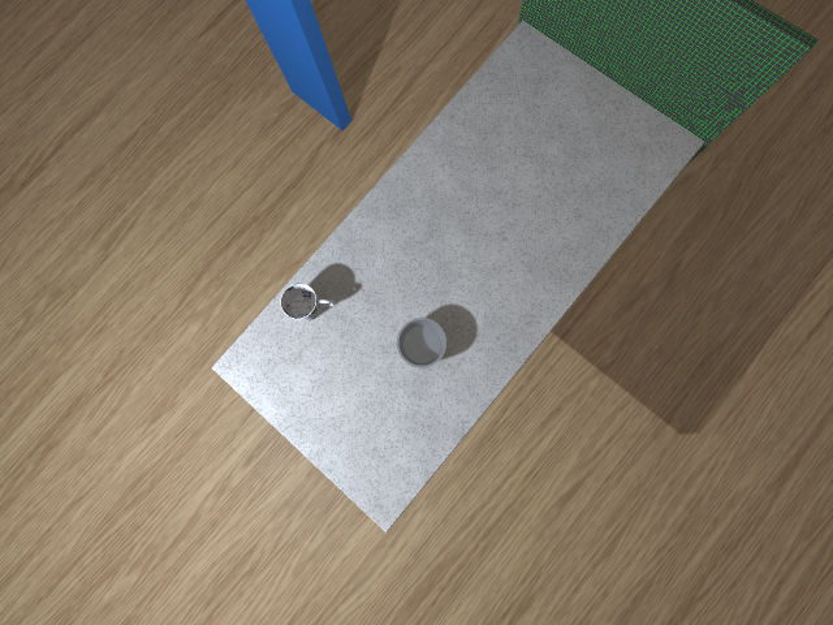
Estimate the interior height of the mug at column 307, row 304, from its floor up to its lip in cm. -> approximately 5.6 centimetres
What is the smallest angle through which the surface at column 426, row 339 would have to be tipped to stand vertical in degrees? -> approximately 90 deg
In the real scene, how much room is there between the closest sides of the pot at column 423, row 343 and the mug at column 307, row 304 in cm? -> approximately 16.2 centimetres
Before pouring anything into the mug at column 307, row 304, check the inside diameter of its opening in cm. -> approximately 7.8 centimetres
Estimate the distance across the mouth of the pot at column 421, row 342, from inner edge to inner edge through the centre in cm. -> approximately 10.0 centimetres
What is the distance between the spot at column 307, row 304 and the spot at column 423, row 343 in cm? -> approximately 28.6 centimetres
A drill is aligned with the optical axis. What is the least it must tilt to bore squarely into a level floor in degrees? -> approximately 10 deg
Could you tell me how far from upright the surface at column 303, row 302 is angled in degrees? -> approximately 90 deg
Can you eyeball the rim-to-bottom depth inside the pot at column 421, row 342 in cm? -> approximately 3.7 centimetres
